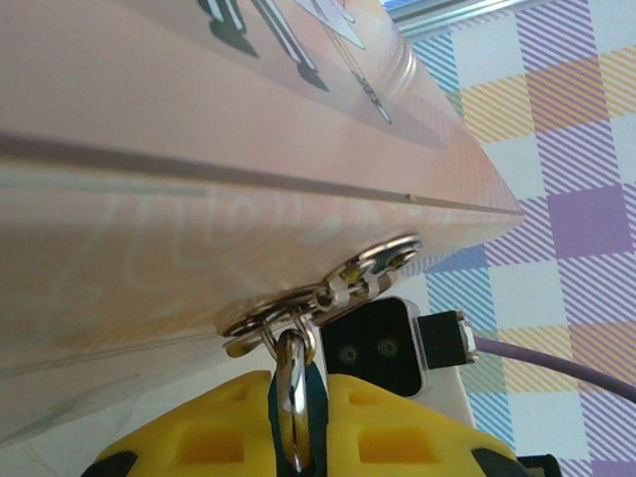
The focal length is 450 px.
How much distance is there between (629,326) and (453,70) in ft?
1.386

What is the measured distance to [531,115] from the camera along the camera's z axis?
0.633m

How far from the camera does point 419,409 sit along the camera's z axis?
76 millimetres

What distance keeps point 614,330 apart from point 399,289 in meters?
0.282

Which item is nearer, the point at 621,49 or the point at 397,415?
the point at 397,415

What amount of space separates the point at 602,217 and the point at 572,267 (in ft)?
0.247

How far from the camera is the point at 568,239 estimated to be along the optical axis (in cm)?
61.3

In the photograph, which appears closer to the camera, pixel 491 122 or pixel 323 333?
pixel 323 333

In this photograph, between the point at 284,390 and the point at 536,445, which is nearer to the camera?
the point at 284,390

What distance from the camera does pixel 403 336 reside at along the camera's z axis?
19.2cm

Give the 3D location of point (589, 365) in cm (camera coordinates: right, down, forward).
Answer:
(35.6, 16.7, 60.0)

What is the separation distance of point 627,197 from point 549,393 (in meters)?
0.277

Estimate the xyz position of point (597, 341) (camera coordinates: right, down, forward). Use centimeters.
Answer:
(36.5, 13.5, 59.8)

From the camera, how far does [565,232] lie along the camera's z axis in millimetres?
614

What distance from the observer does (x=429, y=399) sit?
184mm

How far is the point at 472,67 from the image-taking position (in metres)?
0.662

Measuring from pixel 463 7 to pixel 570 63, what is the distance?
16.6cm

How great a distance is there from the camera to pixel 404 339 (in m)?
0.192

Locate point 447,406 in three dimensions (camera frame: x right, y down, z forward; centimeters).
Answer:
(5.2, 6.8, 18.4)

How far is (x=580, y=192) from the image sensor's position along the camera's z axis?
1.999ft

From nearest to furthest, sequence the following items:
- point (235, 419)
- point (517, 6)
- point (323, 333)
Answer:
1. point (235, 419)
2. point (323, 333)
3. point (517, 6)

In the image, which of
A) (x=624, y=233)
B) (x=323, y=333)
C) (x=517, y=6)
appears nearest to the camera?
(x=323, y=333)

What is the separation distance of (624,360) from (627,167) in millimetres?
249
